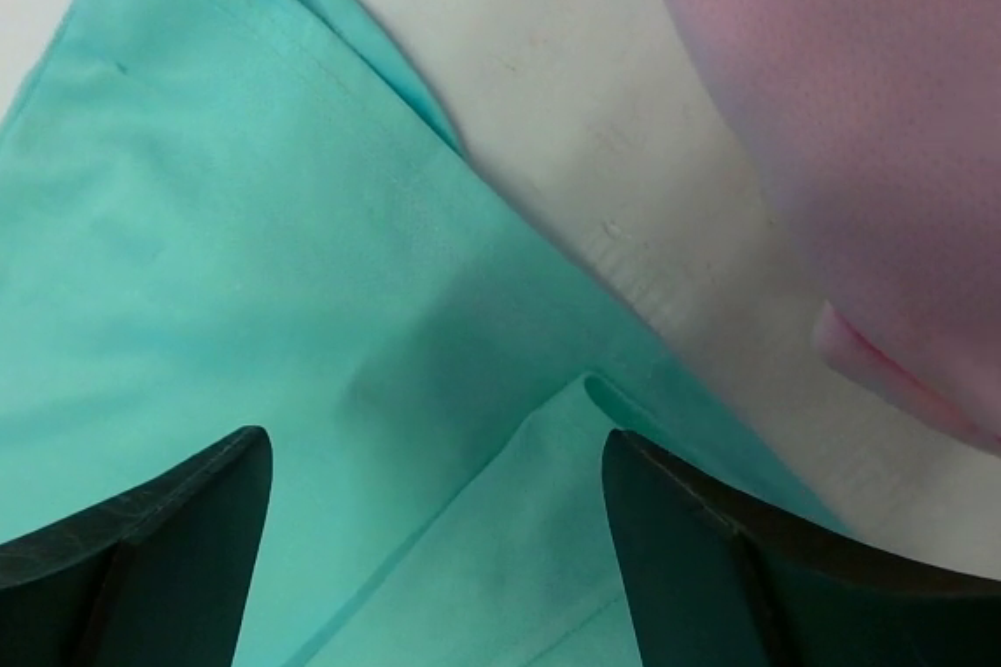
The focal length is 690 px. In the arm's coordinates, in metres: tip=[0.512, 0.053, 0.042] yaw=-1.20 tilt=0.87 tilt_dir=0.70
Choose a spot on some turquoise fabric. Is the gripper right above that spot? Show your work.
Turquoise fabric: at (224, 223)
Going straight down, the gripper lands at: (472, 411)
Offset right in the image ≈ -0.078 m
Offset up in the image ≈ 0.052 m
Image right, in the arm's axes = (cos(yaw), sin(yaw)) = (cos(-1.20), sin(-1.20)) = (0.362, -0.932)
Image up, in the arm's axes = (-sin(yaw), cos(yaw)) = (0.932, 0.362)
Move = offset right * image right + offset up * image up = -0.078 * (0.362, -0.932) + 0.052 * (0.932, 0.362) = (0.020, 0.092) m
New position = tip + move = (0.512, 0.053) + (0.020, 0.092) = (0.532, 0.145) m
Length of the move = sqrt(0.020^2 + 0.092^2) = 0.094 m
Lined up (within 0.02 m)? 0.094 >= 0.02, so no
